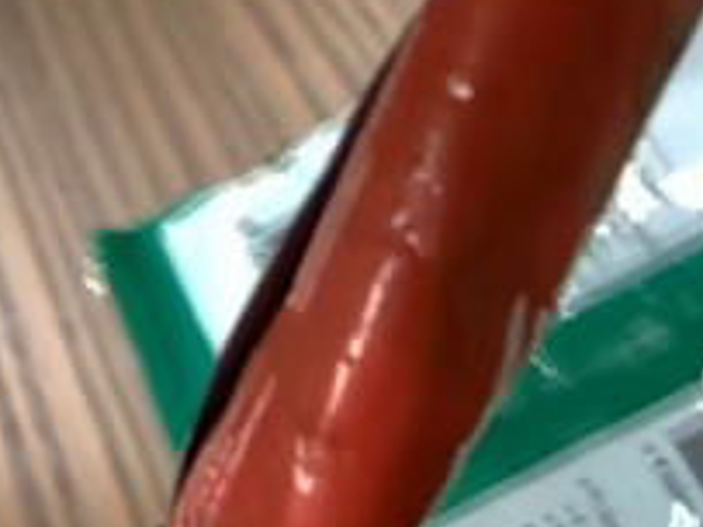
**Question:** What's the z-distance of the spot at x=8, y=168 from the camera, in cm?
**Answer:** The z-distance from the camera to the spot at x=8, y=168 is 23.5 cm.

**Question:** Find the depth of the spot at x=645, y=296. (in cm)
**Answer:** The spot at x=645, y=296 lies at roughly 18.2 cm from the camera.

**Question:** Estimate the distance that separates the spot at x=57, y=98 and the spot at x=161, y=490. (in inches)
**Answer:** The straight-line distance between the spot at x=57, y=98 and the spot at x=161, y=490 is 3.4 in.

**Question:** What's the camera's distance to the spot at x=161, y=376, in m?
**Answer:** From the lens, the spot at x=161, y=376 is about 0.199 m away.

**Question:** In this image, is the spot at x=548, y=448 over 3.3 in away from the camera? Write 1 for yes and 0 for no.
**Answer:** 1

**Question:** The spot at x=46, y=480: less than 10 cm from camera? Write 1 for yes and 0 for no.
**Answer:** 0

